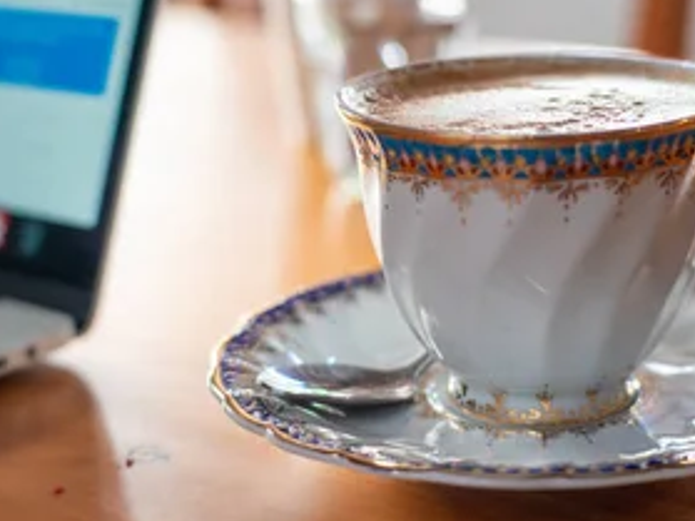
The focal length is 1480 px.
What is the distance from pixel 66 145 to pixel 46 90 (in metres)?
0.03

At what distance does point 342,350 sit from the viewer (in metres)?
0.49

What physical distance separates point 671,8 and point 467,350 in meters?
0.77

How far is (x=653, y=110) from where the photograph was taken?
412 mm

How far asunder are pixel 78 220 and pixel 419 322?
0.18 metres

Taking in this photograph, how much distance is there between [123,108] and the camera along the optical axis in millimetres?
543

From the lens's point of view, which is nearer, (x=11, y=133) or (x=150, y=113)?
(x=11, y=133)

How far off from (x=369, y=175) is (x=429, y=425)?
0.25 feet

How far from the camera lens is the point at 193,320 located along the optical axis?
1.94 feet

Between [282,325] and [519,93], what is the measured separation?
11 cm

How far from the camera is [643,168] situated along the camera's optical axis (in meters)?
0.39

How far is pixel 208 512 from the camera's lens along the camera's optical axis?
419mm

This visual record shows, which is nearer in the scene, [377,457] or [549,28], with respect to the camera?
[377,457]

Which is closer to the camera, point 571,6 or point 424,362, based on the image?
point 424,362

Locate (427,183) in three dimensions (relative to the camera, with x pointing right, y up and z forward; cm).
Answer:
(2, 2, 40)

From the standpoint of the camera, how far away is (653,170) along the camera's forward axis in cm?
39

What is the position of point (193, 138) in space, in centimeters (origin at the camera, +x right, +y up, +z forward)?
(-10, 8, 92)

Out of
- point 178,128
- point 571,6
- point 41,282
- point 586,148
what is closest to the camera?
point 586,148

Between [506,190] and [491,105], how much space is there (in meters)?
0.06

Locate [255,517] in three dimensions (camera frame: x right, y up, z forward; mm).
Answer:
(-26, -71, 416)

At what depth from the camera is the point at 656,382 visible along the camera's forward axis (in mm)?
456

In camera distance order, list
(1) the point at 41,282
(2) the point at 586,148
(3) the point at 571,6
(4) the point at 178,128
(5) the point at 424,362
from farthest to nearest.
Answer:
1. (3) the point at 571,6
2. (4) the point at 178,128
3. (1) the point at 41,282
4. (5) the point at 424,362
5. (2) the point at 586,148

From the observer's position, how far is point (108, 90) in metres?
0.55
